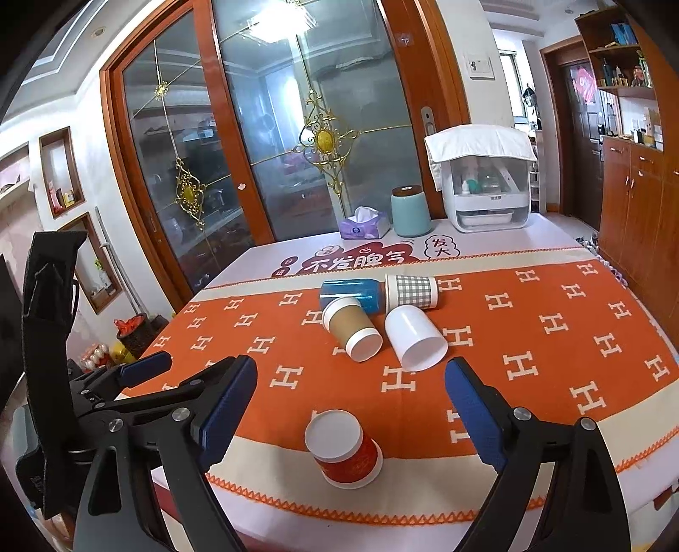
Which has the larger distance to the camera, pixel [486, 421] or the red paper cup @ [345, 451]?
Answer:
The red paper cup @ [345, 451].
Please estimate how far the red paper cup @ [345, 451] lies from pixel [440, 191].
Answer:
86.2 centimetres.
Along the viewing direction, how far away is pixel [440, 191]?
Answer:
83.1 centimetres.
